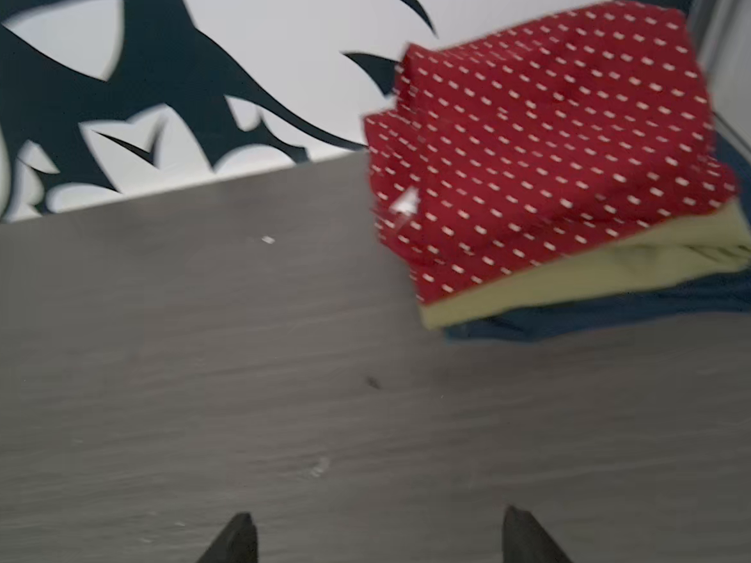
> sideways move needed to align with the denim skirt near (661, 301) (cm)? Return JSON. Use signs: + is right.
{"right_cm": 17.6}
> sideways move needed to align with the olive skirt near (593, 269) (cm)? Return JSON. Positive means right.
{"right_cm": 12.6}
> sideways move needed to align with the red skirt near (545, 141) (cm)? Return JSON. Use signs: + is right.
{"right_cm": 10.2}
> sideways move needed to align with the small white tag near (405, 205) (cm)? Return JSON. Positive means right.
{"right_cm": 1.6}
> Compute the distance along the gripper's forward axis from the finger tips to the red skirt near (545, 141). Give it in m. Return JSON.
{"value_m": 0.209}
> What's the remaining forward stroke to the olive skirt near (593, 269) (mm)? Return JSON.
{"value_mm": 167}
